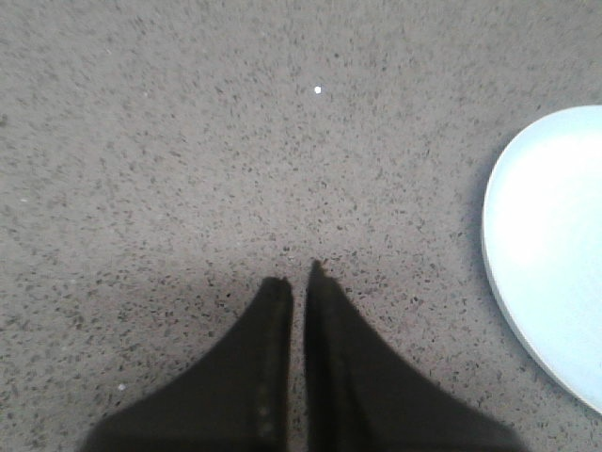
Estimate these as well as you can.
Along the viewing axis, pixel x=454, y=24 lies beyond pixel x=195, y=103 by 1.9 inches.
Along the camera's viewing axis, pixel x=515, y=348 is 9.1 inches out.
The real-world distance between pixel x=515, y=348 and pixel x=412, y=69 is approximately 7.0 inches.
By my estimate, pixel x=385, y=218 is 10.0 inches from the camera.
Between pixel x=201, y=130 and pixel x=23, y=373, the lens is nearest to pixel x=23, y=373.
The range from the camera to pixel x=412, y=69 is 11.8 inches.
